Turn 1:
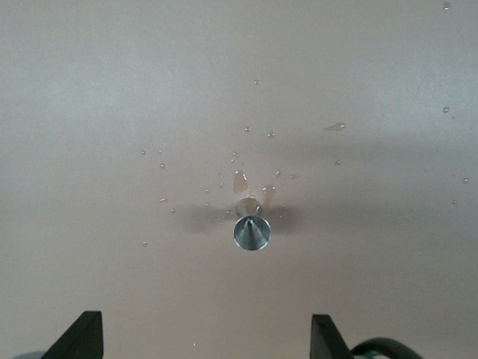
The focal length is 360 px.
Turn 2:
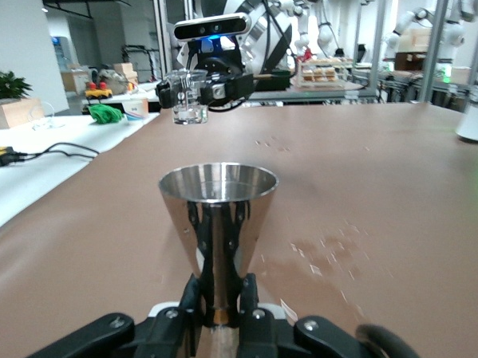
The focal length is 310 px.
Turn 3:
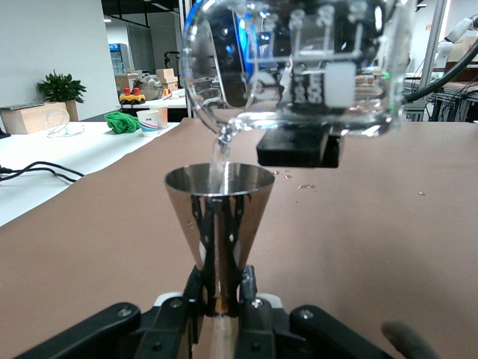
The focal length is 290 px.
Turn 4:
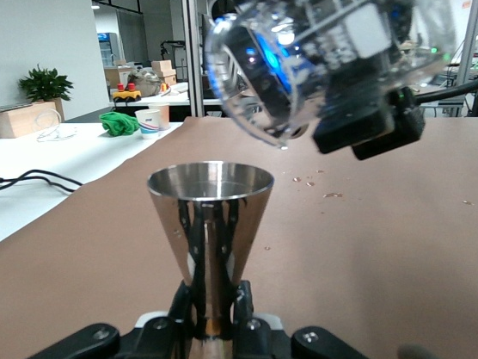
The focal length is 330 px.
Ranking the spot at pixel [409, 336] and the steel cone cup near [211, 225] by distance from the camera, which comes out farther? the spot at pixel [409, 336]
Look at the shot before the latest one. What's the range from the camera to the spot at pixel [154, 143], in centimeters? 90.1 cm
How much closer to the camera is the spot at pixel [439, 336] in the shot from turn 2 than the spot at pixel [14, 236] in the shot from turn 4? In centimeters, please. 21.7 cm
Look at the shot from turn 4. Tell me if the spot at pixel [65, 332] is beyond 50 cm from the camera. no
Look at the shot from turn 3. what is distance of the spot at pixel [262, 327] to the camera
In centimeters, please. 9.9 cm
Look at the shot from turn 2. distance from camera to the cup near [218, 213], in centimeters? 10.2 cm
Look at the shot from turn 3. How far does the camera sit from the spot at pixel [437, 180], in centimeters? 57.9 cm
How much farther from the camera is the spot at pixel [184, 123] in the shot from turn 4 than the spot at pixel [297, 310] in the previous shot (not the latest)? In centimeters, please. 109.1 cm
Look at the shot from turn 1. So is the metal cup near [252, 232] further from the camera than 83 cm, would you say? no
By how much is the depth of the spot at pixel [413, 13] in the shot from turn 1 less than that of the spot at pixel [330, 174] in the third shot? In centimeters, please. 10.8 cm
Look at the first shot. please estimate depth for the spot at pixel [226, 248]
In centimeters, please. 57.2 cm
